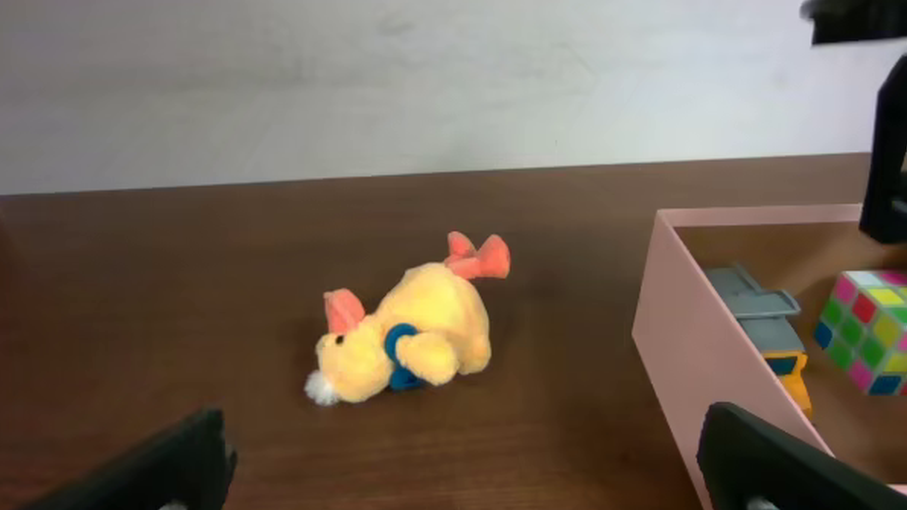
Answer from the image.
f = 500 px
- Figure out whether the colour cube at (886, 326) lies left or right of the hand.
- right
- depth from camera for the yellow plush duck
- approx. 30 cm
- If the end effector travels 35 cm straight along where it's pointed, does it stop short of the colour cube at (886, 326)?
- no
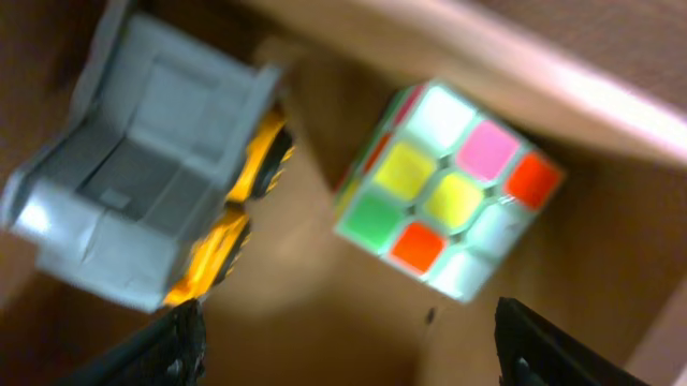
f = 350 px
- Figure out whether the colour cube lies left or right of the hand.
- right
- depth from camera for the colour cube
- approx. 12 cm
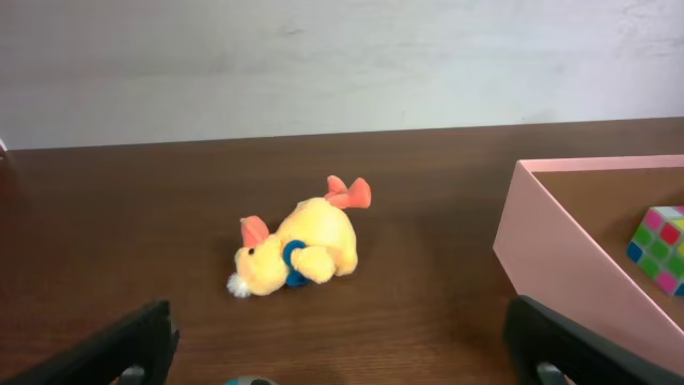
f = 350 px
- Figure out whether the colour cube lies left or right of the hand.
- right
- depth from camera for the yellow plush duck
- approx. 30 cm
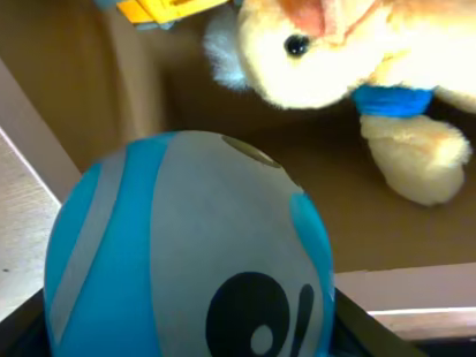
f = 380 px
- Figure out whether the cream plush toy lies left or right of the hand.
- right
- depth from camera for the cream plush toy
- approx. 10 cm
